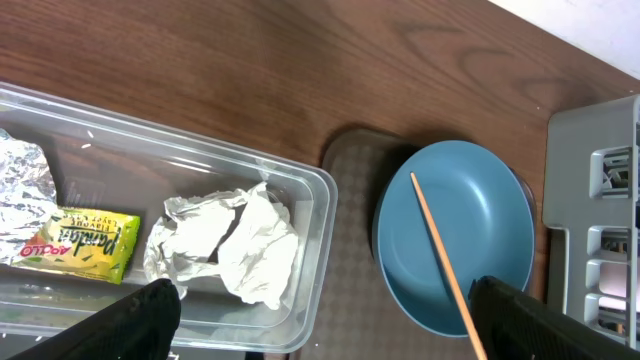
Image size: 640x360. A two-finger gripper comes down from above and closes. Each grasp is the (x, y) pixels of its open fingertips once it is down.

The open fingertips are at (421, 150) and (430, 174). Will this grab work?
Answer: No

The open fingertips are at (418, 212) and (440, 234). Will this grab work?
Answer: No

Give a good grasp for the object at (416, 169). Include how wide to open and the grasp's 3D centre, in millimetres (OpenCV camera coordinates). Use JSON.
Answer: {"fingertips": [[418, 232], [440, 214]], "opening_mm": 39, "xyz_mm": [126, 50, 381]}

